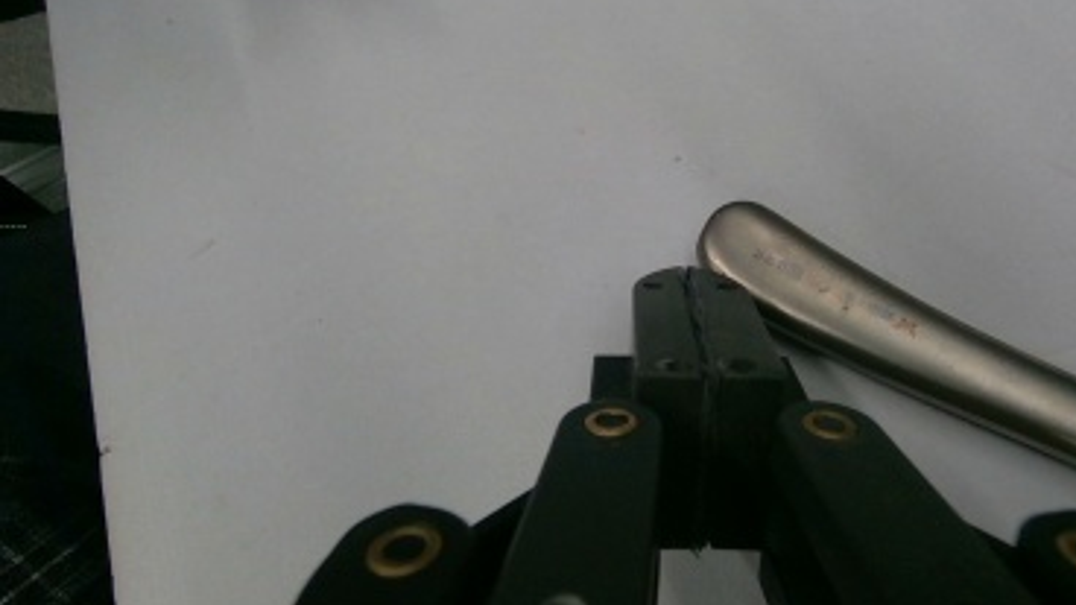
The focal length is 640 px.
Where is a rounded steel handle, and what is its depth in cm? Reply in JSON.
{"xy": [940, 352], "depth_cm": 9.9}
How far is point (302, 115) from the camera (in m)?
0.151
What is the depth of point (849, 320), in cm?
10.3
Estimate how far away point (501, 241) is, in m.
0.127
